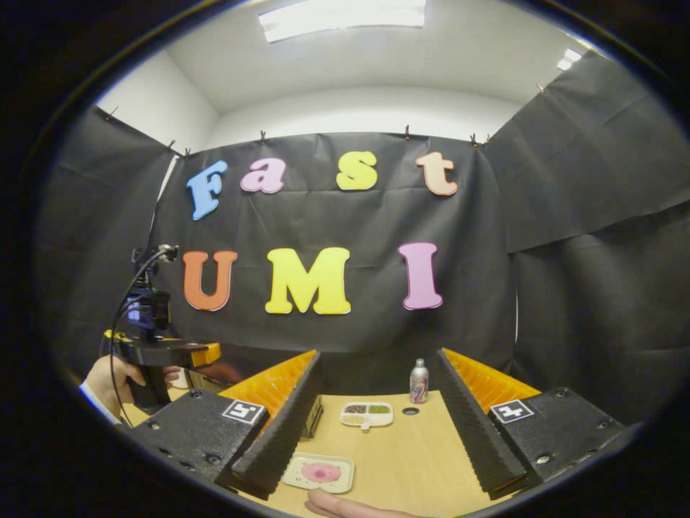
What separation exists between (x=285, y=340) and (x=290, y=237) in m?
0.482

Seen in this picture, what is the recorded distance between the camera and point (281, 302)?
2.981 ft

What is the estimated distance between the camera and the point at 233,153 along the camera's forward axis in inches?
43.24

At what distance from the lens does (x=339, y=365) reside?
83.3cm

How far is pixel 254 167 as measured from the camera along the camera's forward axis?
3.483ft

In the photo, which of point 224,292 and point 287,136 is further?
point 287,136

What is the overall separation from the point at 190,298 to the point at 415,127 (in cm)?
158.9

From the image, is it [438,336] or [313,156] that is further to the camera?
[313,156]

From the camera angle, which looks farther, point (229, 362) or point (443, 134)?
point (443, 134)

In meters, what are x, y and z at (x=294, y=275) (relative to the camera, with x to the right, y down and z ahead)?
(-0.208, 0.074, 0.933)

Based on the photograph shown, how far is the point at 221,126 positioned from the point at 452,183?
2126 millimetres

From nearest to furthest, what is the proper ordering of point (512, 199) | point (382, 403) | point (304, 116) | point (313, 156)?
point (382, 403) < point (512, 199) < point (313, 156) < point (304, 116)

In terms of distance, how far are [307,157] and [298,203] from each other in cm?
30.1

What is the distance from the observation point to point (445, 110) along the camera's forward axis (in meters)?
1.416

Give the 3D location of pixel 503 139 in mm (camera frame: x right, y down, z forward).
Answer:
(779, -710, 829)

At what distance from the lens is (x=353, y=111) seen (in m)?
1.473

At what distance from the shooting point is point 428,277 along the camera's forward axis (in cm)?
87.5

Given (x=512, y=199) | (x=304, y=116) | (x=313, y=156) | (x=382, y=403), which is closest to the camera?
(x=382, y=403)

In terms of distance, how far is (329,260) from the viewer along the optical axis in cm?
93.8

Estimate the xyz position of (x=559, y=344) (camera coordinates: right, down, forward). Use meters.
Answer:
(0.729, 0.341, 0.486)

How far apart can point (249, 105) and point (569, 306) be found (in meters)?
2.853

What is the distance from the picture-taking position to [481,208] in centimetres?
92.1

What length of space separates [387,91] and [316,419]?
2.476 meters
